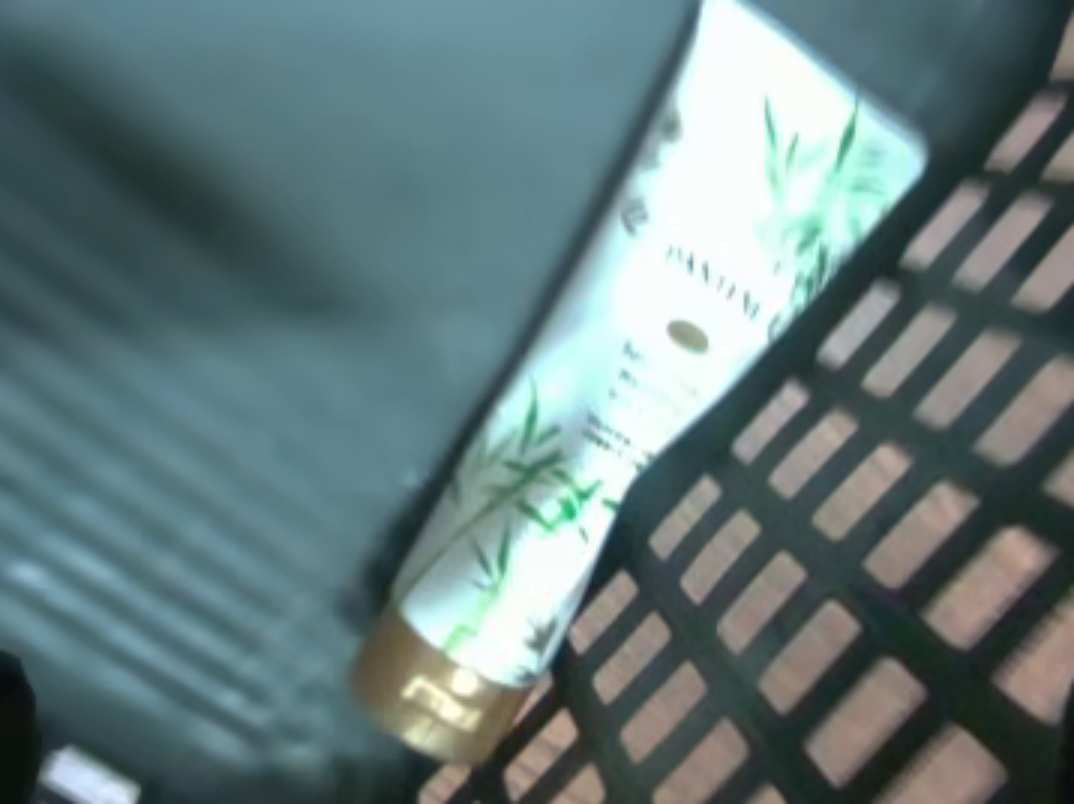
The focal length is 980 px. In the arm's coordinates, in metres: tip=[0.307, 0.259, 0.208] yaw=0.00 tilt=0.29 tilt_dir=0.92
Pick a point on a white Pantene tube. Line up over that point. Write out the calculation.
White Pantene tube: at (775, 166)
Spot straight below the gripper: (407, 331)
Gap right in the image ≈ 0.098 m
Gap up in the image ≈ 0.048 m
Image right, in the arm's axes = (cos(yaw), sin(yaw)) = (cos(0.00), sin(0.00)) = (1.000, 0.000)
Image up, in the arm's axes = (-sin(yaw), cos(yaw)) = (0.000, 1.000)
Move = gap right × image right + gap up × image up = 0.098 × (1.000, 0.000) + 0.048 × (0.000, 1.000) = (0.098, 0.048) m
New position = tip + move = (0.307, 0.259) + (0.098, 0.048) = (0.405, 0.307) m
Length of the move = √(0.098² + 0.048²) = 0.109 m
Lined up before the move (within 0.02 m)? 0.109 ≥ 0.02, so no
